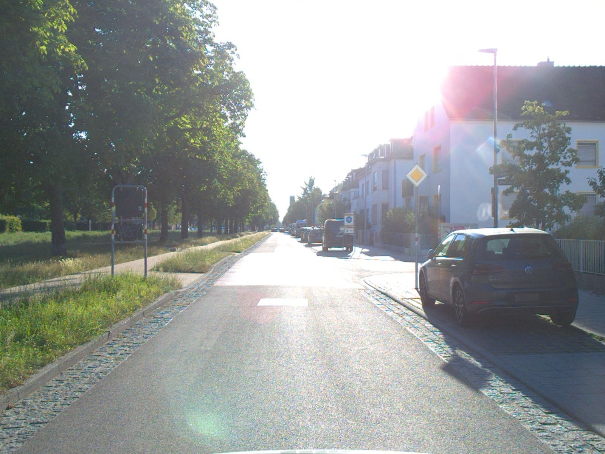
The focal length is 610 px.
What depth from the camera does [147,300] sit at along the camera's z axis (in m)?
11.3

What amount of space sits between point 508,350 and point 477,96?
109 ft

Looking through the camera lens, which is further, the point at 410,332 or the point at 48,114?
the point at 48,114

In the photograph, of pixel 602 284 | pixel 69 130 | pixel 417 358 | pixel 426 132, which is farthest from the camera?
pixel 426 132

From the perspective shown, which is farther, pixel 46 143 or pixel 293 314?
pixel 46 143

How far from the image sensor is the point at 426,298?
11943 millimetres

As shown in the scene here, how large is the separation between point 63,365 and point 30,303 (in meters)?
2.24

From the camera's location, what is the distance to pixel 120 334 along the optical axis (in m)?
8.45

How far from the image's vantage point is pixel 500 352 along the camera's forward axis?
743 cm

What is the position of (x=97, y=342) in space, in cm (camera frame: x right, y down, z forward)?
(-260, 139, 772)

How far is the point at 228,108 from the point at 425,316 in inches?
904

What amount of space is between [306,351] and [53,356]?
278 cm

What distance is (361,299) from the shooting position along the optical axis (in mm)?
13205

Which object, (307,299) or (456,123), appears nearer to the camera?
(307,299)

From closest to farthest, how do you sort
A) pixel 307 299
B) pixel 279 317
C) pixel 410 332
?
pixel 410 332 → pixel 279 317 → pixel 307 299

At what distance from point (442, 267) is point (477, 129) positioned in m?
27.3

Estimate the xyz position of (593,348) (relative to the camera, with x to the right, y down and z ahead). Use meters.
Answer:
(3.63, 1.44, 7.64)

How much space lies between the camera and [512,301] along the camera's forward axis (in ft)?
28.9

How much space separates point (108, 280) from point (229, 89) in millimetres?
18717

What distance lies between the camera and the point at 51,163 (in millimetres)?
21051

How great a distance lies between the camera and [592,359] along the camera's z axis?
6.98 m

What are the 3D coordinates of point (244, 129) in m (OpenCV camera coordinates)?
(-3.08, -4.94, 32.47)

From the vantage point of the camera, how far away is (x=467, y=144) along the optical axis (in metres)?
36.2
